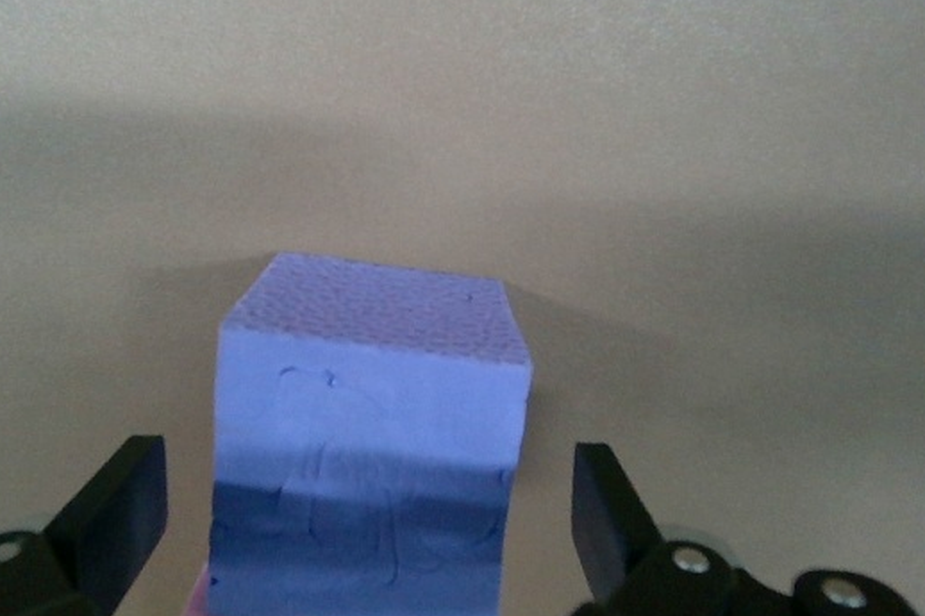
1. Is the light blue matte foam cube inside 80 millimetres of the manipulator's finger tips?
Yes.
